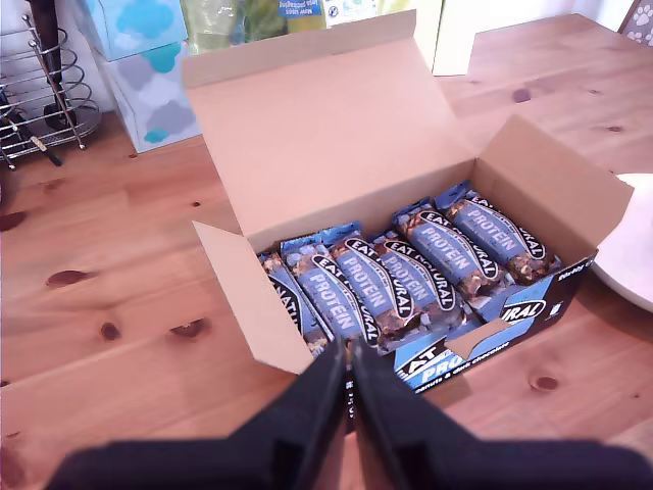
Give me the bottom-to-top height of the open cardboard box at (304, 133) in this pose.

178 mm.

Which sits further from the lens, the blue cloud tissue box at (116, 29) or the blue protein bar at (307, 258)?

The blue cloud tissue box.

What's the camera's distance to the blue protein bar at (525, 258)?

384 mm.

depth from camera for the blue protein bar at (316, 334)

322 mm.

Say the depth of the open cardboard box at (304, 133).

403 mm.

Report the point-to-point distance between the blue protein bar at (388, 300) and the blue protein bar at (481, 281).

79 mm.

